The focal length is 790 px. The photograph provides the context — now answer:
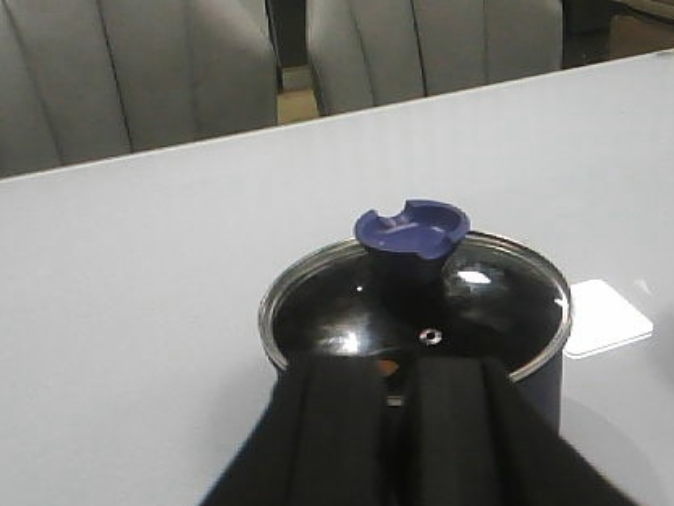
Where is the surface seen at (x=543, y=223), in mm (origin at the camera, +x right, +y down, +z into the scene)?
(181, -25, 682)

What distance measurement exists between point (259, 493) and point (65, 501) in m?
0.424

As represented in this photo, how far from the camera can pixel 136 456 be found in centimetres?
48.8

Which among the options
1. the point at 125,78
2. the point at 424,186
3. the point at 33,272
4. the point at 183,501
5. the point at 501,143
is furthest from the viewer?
the point at 125,78

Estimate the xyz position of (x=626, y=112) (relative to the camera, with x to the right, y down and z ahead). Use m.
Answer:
(0.336, -0.163, 0.896)

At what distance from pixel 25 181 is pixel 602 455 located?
0.687 meters

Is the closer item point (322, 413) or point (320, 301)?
point (322, 413)

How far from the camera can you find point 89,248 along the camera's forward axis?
0.733 metres

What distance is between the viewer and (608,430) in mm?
454

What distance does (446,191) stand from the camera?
2.497 ft

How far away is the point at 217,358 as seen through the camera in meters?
0.564

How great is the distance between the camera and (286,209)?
762 millimetres

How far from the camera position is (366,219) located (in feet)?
1.412

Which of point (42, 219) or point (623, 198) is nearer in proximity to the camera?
point (623, 198)

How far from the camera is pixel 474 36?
4.657 ft

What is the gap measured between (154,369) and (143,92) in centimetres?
89.1

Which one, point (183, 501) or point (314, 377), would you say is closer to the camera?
point (314, 377)

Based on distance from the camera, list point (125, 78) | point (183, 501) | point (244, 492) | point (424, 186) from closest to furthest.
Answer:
point (244, 492)
point (183, 501)
point (424, 186)
point (125, 78)

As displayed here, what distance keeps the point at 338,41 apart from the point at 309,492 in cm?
128.7

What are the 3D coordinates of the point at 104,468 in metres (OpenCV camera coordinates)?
(-0.135, 0.125, 0.483)

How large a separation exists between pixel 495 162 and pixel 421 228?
407 mm

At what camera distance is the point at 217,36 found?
1.297m

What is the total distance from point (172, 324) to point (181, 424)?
11.6cm
